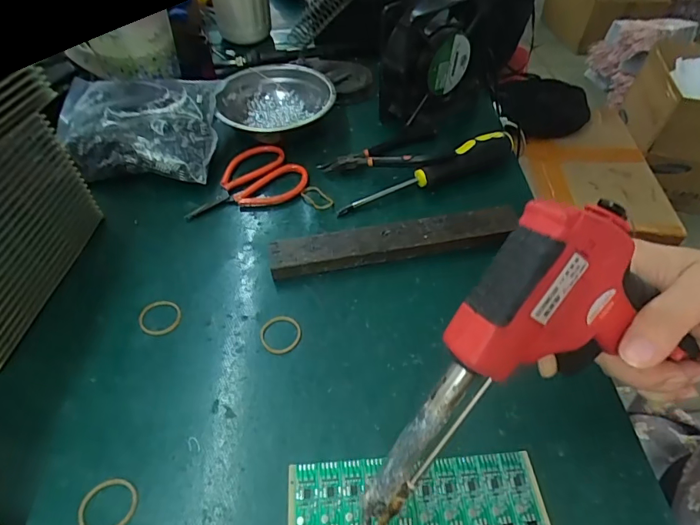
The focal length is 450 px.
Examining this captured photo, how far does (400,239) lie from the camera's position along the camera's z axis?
367 millimetres

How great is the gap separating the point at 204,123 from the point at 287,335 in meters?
0.243

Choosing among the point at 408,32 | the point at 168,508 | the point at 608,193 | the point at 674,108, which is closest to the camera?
the point at 168,508

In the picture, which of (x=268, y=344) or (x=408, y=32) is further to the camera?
(x=408, y=32)

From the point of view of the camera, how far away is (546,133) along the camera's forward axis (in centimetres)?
96.2

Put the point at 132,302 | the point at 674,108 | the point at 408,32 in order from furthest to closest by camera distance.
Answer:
the point at 674,108 → the point at 408,32 → the point at 132,302

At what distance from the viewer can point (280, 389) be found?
0.302 metres

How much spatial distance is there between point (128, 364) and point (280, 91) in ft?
1.134

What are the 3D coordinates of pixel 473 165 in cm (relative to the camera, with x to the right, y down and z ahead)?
(11.6, -9.1, 42.6)

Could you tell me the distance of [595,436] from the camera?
0.911 ft

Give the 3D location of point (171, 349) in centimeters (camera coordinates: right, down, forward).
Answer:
(-12.7, 6.2, 32.3)

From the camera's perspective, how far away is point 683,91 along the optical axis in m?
1.234

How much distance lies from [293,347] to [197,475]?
0.099 m

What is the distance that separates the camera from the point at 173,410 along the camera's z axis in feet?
0.962

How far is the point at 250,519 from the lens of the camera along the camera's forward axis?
252 millimetres

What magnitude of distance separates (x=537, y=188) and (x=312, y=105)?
63.5cm

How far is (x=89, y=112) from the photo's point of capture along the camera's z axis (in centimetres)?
44.3

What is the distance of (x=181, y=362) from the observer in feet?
1.034

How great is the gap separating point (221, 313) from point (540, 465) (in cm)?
23.8

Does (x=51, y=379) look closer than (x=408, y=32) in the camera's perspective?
Yes

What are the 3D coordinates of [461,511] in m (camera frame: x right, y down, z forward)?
(0.062, 0.139, 0.253)

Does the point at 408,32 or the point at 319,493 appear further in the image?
the point at 408,32

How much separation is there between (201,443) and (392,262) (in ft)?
0.630
